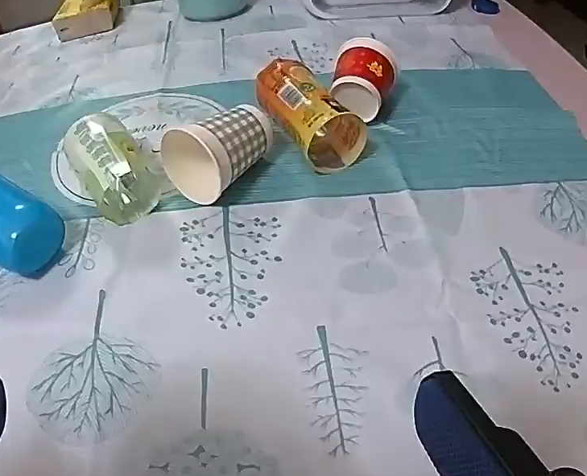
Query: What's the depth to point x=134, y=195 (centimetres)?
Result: 49.9 cm
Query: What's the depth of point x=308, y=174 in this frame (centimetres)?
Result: 56.3 cm
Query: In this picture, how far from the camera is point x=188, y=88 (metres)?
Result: 0.719 m
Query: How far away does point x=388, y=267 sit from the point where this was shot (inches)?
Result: 18.4 in
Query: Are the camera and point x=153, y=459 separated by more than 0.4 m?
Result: no
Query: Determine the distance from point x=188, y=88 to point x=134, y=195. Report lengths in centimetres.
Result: 28.7 cm
